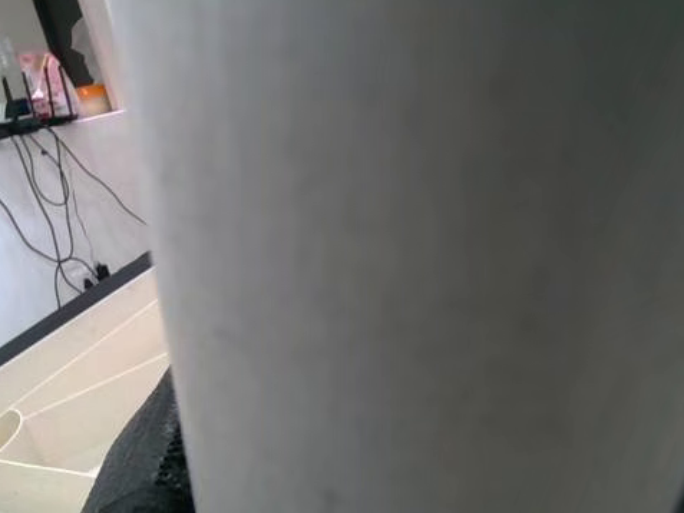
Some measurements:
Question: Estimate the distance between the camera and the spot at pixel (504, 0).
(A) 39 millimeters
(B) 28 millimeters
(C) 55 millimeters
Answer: A

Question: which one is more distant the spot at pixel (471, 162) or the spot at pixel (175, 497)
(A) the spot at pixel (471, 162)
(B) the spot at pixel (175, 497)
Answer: B

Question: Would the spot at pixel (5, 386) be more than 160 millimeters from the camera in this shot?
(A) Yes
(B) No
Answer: A

